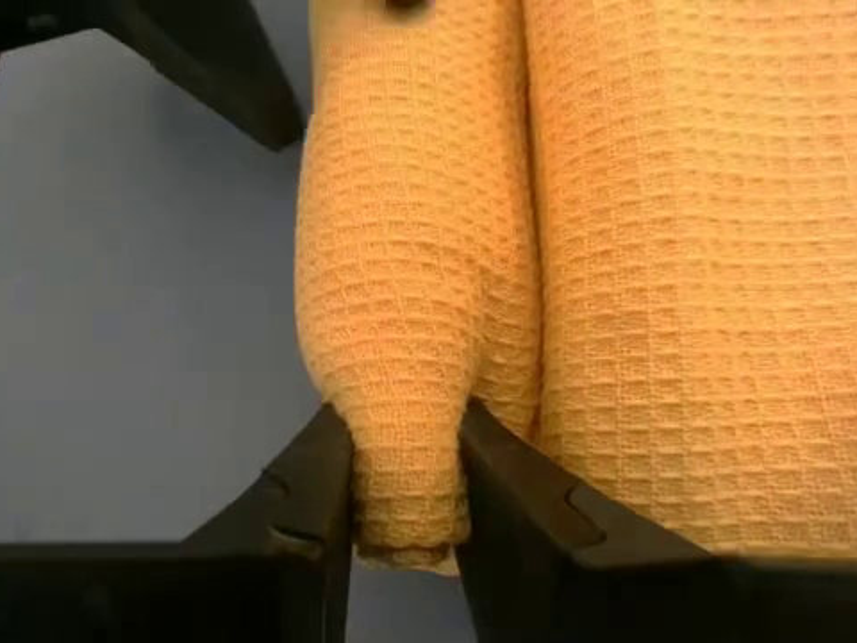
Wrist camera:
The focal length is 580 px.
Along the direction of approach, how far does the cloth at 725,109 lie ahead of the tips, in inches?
approximately 0.5 in
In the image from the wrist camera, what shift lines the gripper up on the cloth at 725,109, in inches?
right 2.2 in and up 2.2 in
